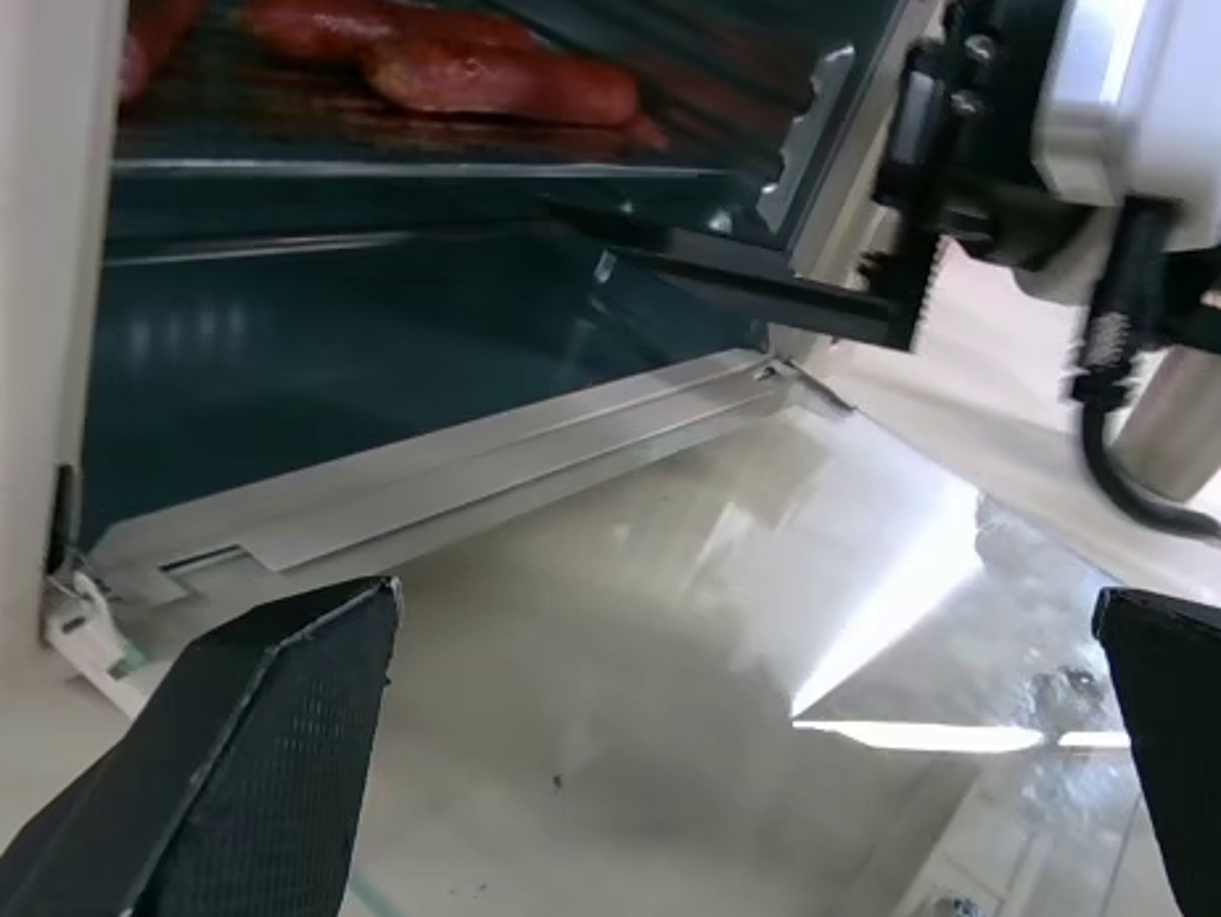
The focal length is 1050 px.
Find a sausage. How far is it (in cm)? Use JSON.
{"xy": [426, 75], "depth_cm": 28.6}
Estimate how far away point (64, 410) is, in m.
0.126
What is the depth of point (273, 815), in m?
0.071
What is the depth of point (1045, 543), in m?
0.374
